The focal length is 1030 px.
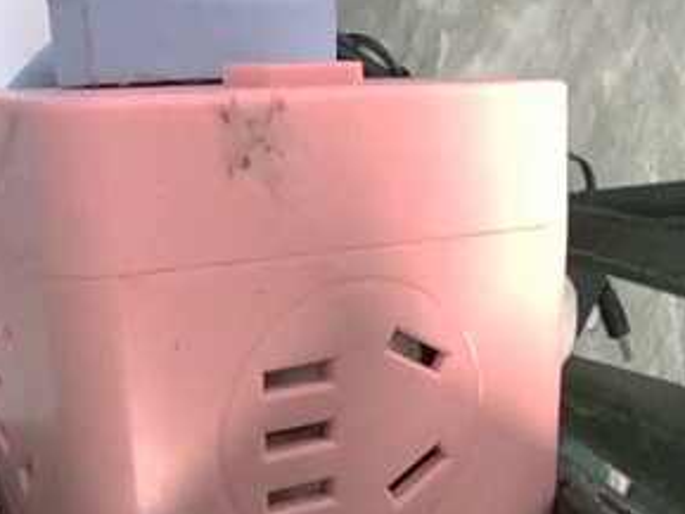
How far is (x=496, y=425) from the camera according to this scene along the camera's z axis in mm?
112

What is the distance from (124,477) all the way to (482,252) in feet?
0.139

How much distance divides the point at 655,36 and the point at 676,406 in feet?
0.758

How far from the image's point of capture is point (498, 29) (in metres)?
0.323

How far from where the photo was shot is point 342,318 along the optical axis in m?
0.100

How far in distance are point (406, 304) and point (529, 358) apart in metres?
0.018

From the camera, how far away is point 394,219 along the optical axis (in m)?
0.101

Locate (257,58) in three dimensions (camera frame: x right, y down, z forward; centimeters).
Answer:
(-0.9, -2.1, 11.0)

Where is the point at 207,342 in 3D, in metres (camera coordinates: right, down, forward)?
(-0.013, 0.008, 0.094)

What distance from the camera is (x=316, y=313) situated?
3.88 inches

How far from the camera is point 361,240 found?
0.100 m

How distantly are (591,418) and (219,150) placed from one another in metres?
0.091

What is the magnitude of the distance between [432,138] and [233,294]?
2.5 cm

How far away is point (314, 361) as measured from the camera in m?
0.100

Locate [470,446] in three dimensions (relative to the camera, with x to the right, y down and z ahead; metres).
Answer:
(0.014, 0.021, 0.111)

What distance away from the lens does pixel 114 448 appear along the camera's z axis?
0.092 meters

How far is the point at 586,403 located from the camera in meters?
0.162
